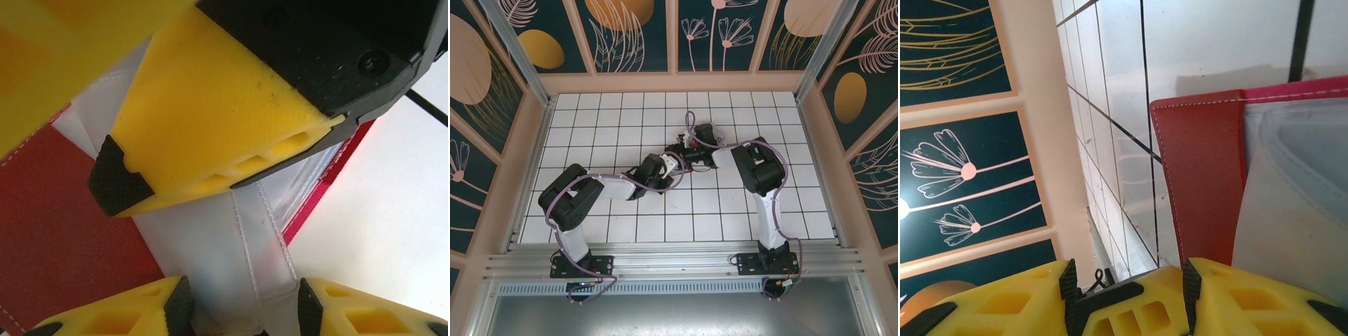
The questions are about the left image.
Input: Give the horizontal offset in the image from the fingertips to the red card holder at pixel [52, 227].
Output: left: 2.8 inches
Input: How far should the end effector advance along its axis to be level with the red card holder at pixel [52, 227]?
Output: 0.8 inches
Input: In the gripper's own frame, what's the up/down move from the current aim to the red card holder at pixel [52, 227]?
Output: up: 0.4 inches
